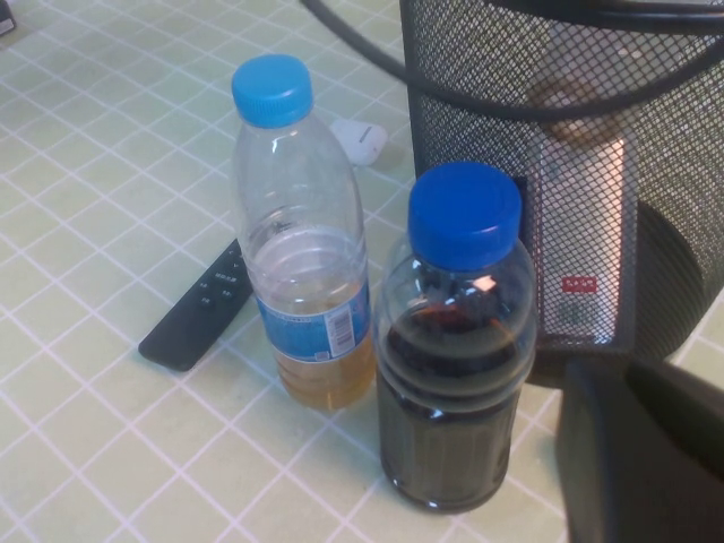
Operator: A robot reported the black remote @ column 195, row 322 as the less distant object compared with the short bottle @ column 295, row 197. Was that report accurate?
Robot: no
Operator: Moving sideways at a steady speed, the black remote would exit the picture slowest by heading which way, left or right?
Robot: right
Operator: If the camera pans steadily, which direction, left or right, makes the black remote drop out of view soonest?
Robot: right
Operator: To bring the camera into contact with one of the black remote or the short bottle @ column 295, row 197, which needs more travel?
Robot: the black remote
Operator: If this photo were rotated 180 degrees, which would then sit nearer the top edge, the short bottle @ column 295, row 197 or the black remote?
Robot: the black remote
